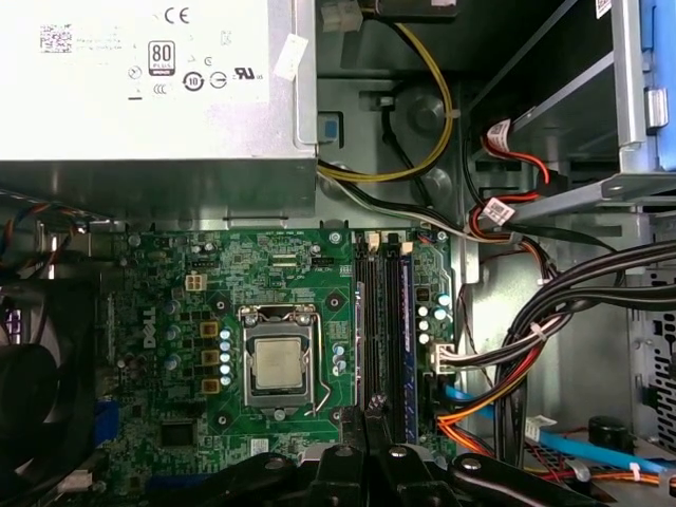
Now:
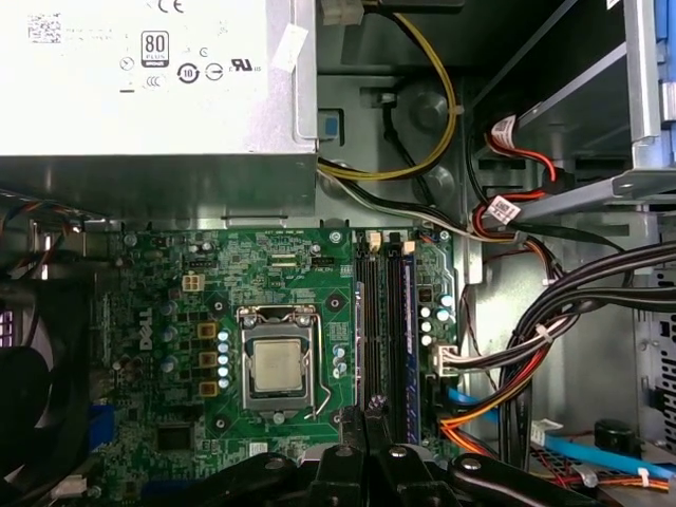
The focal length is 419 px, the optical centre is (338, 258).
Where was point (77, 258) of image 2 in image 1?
[82, 258]
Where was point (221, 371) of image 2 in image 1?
[223, 368]
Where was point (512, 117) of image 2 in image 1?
[507, 121]
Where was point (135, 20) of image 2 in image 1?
[143, 31]
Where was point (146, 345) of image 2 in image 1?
[149, 344]
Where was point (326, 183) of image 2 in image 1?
[326, 185]
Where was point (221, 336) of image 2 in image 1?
[223, 334]
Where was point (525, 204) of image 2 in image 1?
[520, 205]
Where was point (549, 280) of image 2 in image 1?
[544, 280]
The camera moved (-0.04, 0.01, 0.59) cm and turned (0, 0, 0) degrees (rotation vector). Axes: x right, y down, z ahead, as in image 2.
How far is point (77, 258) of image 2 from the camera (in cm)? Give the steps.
Same point in image 1: (82, 258)
Lens distortion: small
Without the rotation = (82, 258) rotated by (0, 0, 0) degrees = (82, 258)
Shift in x = 82 - 77 = 5 px, too small to triangulate
Estimated depth ≈ 23.4 cm
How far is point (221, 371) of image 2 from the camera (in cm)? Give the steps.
Same point in image 1: (223, 368)
Lens distortion: small
Without the rotation = (223, 368) rotated by (0, 0, 0) degrees = (223, 368)
Shift in y = 368 - 371 = -3 px, too small to triangulate
Estimated depth ≈ 25.9 cm
